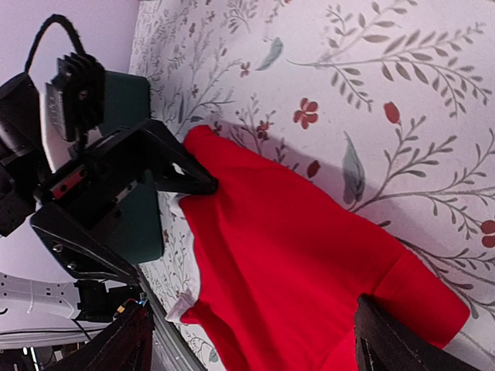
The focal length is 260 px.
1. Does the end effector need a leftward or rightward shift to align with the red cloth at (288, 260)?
right
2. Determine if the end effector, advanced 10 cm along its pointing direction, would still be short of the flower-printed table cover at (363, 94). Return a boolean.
false
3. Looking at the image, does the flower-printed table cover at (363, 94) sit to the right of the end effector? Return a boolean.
true
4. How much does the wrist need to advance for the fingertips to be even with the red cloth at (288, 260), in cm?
4.0
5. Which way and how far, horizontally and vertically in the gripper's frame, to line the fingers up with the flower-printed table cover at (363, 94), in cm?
right: 4.9 and up: 7.8
